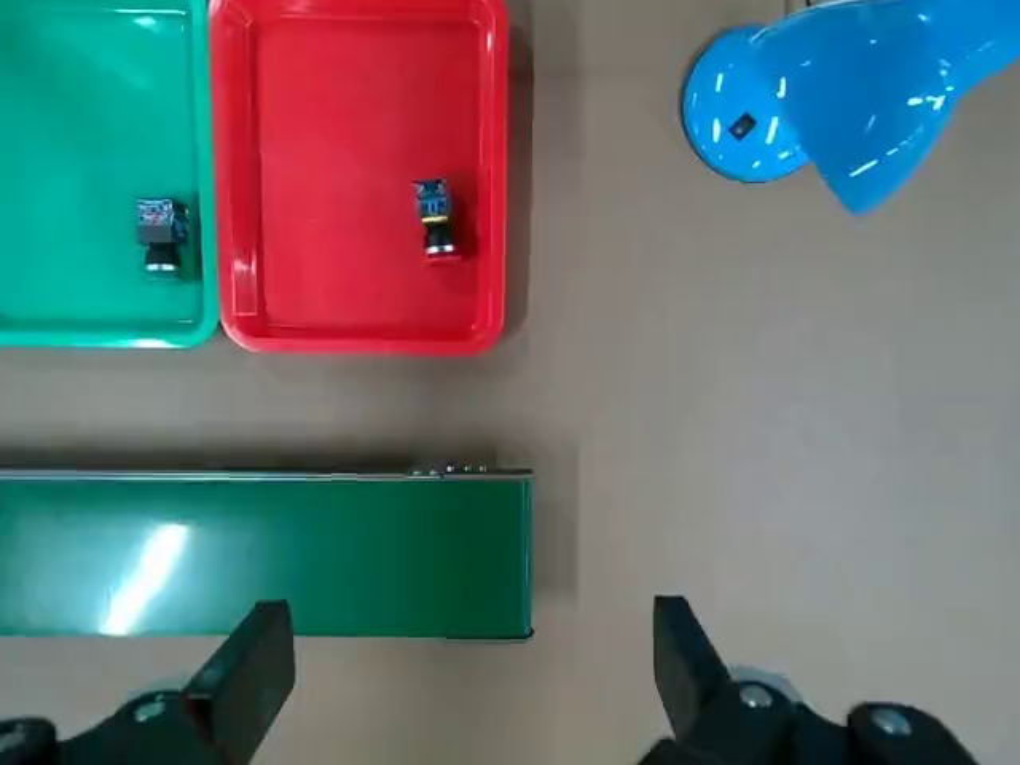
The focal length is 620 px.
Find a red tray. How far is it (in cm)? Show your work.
Position in the image: (348, 102)
Edge pixels: (217, 177), (504, 177)
Size in pixels = 504 - 217 = 287 px
Physical size ≈ 26.0 cm
Depth = focal length · physical size / size in pixels = 620 · 26.0 / 287 = 56.2 cm
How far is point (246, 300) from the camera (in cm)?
58.4
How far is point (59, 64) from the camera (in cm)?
56.8
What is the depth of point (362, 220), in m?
0.59
